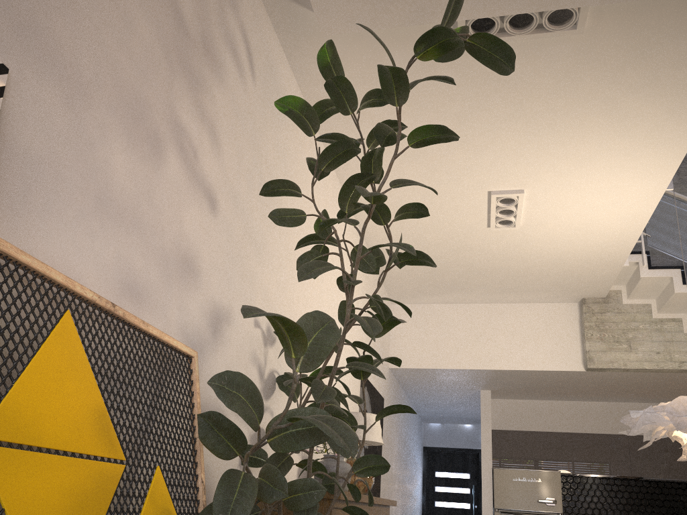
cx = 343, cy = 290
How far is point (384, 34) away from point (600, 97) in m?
1.41

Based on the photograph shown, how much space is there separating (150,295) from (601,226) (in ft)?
14.2

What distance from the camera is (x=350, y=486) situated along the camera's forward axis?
254cm

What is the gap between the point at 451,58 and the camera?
2331 mm

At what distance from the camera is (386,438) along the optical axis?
6940 millimetres

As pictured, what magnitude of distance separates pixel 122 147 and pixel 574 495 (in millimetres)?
7895

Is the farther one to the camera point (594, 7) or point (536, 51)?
point (536, 51)

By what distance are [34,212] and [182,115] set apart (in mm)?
906

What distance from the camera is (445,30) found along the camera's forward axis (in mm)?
1946

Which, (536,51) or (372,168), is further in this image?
(536,51)

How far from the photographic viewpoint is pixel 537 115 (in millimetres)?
3819

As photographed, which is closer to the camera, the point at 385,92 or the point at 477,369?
the point at 385,92

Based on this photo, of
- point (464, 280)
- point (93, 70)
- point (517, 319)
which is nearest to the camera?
point (93, 70)

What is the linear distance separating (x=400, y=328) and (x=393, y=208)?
256 centimetres

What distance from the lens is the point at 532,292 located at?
6.81 metres

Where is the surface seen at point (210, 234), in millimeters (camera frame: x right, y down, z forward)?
(-551, -232, 2470)

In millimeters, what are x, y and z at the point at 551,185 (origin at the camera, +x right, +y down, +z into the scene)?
(1615, -813, 4607)

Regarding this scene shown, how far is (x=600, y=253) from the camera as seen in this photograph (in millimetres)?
5697

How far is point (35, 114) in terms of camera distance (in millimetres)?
1496

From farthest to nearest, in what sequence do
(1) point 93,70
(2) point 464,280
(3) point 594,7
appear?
1. (2) point 464,280
2. (3) point 594,7
3. (1) point 93,70

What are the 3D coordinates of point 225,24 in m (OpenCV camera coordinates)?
(-0.52, -1.18, 2.64)

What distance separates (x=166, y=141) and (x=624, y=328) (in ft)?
19.5

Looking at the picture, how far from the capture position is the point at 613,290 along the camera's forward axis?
680cm
